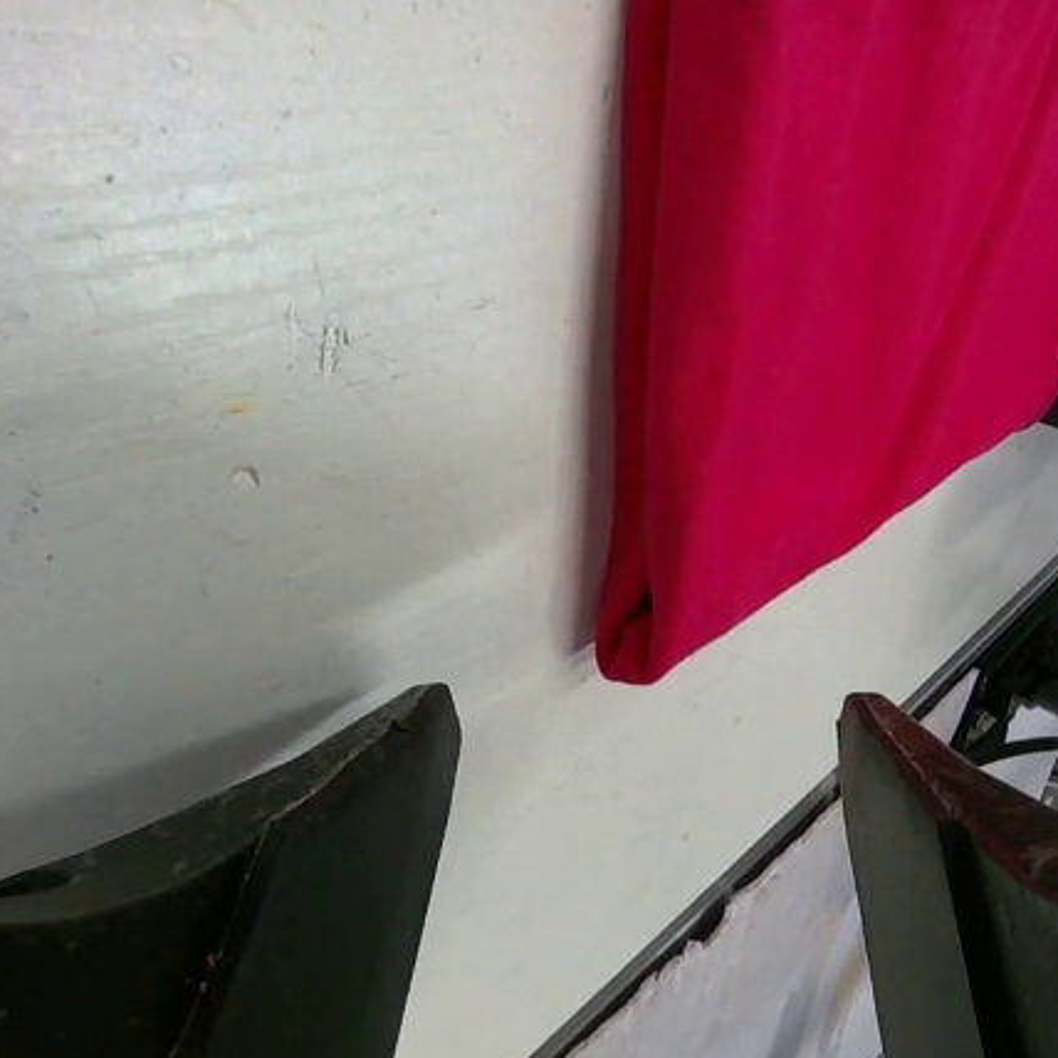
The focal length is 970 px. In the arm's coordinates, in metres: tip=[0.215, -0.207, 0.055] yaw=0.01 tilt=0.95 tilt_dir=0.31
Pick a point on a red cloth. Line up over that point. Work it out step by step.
Red cloth: at (859, 179)
Going straight down, the gripper lands at: (471, 619)
Gap right in the image ≈ 0.095 m
Gap up in the image ≈ 0.057 m
Image right, in the arm's axes = (cos(yaw), sin(yaw)) = (cos(0.01), sin(0.01)) = (1.000, 0.010)
Image up, in the arm's axes = (-sin(yaw), cos(yaw)) = (-0.010, 1.000)
Move = gap right × image right + gap up × image up = 0.095 × (1.000, 0.010) + 0.057 × (-0.010, 1.000) = (0.094, 0.058) m
Goal = tip + move = (0.215, -0.207) + (0.094, 0.058) = (0.309, -0.149) m
Length of the move = √(0.094² + 0.058²) = 0.110 m
Already lined up (within 0.02 m)? 0.110 ≥ 0.02, so no
